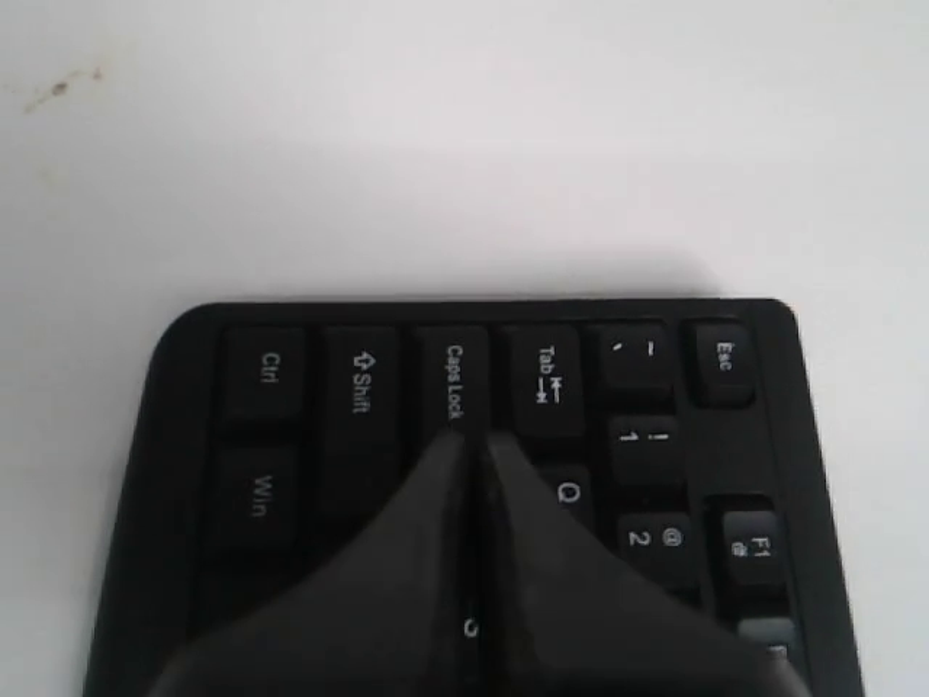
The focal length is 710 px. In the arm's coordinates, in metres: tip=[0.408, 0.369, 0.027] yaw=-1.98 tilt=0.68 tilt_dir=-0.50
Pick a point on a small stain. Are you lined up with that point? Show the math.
Small stain: at (57, 90)
Spot straight below the gripper: (454, 529)
Error right in the image ~ -0.102 m
Error up in the image ~ 0.105 m
Image right, in the arm's axes = (cos(yaw), sin(yaw)) = (cos(-1.98), sin(-1.98)) = (-0.398, -0.917)
Image up, in the arm's axes = (-sin(yaw), cos(yaw)) = (0.917, -0.398)
Move = error right * image right + error up * image up = -0.102 * (-0.398, -0.917) + 0.105 * (0.917, -0.398) = (0.137, 0.052) m
Target = tip + move = (0.408, 0.369) + (0.137, 0.052) = (0.545, 0.421) m
Length of the move = sqrt(0.137**2 + 0.052**2) = 0.147 m
Lined up (within 0.02 m)? 0.147 >= 0.02, so no
